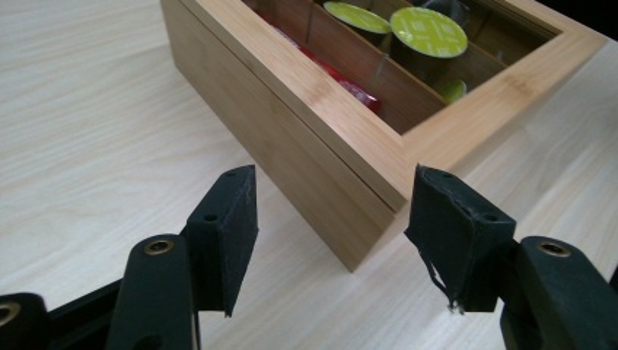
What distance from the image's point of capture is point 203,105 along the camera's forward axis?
0.26 metres

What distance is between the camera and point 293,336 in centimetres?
16.8

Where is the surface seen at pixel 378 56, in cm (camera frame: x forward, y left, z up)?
(19.9, -4.3, 7.5)

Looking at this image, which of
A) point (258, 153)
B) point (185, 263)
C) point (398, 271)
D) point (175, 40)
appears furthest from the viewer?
point (175, 40)

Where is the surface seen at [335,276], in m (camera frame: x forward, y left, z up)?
(0.190, -0.016, -0.061)

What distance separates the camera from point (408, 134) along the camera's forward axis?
14.2 centimetres

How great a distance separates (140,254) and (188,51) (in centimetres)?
21.0

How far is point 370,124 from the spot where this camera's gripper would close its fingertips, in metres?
0.05

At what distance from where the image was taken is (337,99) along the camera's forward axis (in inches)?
5.88

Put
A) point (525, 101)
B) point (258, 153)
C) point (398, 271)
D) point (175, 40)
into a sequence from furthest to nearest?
point (175, 40) → point (258, 153) → point (398, 271) → point (525, 101)

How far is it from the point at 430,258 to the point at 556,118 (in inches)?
12.20

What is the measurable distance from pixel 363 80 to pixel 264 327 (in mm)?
166

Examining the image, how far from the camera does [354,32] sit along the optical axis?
20.7 centimetres

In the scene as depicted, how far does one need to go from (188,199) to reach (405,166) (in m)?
0.14

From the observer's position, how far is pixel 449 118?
152mm

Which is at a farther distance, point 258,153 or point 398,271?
point 258,153

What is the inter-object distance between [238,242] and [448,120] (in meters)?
0.12

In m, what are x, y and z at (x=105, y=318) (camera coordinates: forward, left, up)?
(0.061, 0.040, -0.028)

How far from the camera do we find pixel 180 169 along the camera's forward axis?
21.8 cm

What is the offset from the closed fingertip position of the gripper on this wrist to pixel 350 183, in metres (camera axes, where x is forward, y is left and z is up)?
(0.033, -0.010, 0.004)

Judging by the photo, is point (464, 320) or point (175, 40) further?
point (175, 40)

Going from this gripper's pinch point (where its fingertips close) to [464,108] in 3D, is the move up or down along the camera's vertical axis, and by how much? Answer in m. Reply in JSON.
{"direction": "up", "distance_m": 0.041}

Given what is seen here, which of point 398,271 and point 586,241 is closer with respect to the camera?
point 398,271

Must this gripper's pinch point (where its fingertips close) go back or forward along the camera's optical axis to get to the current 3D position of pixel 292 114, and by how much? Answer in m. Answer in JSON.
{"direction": "forward", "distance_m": 0.046}

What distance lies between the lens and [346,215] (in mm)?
163

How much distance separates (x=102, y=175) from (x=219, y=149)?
7.7 cm

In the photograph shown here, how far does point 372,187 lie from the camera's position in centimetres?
13.5
